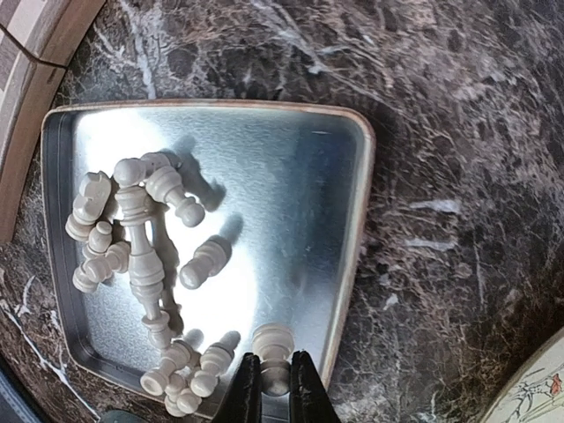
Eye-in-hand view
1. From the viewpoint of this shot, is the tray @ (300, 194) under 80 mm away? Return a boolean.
False
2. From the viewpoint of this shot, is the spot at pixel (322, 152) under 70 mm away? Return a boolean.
False
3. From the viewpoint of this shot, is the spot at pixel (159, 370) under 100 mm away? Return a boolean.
False
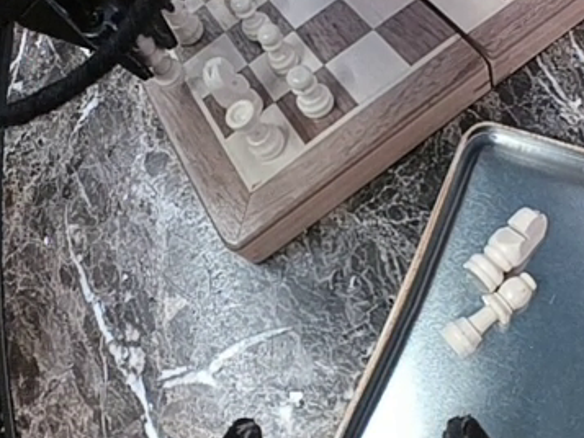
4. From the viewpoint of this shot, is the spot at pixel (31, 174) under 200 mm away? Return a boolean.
False
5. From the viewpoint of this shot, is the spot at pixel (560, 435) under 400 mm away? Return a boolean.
True
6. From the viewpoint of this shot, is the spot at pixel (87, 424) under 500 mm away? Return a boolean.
True
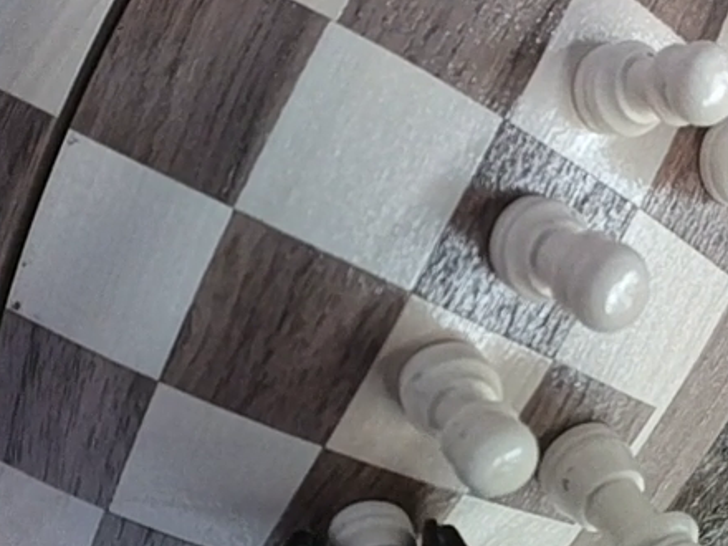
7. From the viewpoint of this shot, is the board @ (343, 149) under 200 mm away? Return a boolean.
True
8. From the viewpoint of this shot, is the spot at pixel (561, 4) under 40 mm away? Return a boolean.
False
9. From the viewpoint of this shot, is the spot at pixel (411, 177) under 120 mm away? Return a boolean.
True
